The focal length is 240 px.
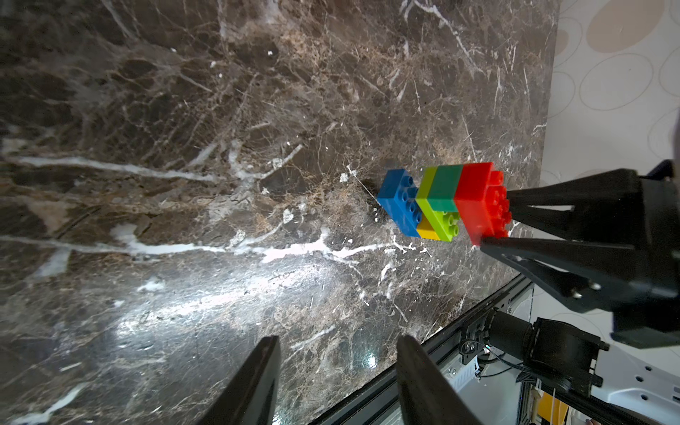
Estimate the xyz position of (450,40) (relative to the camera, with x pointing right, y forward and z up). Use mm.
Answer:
(141, 294, 199)

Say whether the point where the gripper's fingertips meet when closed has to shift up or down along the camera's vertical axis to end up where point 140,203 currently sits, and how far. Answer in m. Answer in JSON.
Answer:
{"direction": "up", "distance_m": 0.055}

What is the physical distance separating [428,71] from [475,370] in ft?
1.650

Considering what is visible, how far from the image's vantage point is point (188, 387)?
6.31 inches

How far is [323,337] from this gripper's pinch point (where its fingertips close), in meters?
0.146

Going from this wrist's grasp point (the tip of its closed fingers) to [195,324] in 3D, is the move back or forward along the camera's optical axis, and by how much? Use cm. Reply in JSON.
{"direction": "forward", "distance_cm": 6.3}

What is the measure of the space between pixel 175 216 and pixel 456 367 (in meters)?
0.468

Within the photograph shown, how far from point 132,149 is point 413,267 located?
0.287 m

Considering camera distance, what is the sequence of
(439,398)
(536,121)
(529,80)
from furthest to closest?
1. (536,121)
2. (529,80)
3. (439,398)

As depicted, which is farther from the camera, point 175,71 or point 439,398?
point 175,71

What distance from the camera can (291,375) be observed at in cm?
21.0

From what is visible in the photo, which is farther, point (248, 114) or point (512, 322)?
point (512, 322)

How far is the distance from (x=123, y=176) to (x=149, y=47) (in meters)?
0.067

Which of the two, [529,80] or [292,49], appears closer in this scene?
[292,49]

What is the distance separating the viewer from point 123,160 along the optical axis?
12.8 centimetres

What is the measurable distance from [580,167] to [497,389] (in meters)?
0.535

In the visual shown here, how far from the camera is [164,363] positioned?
0.492 feet

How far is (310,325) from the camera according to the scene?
8.47 inches

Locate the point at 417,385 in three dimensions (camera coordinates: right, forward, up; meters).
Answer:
(0.024, 0.071, -0.048)

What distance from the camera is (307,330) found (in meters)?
0.215

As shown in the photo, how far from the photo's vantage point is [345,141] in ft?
0.705

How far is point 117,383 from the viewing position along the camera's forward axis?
137 millimetres

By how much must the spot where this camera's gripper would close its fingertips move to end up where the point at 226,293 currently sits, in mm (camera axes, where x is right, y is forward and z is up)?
(-78, 73, -3)

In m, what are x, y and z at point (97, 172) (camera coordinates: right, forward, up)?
(-0.123, 0.122, 0.019)

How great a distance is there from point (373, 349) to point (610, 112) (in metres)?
0.715

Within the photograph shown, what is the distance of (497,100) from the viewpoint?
39.2 cm

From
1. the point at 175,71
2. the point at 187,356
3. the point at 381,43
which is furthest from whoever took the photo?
the point at 381,43
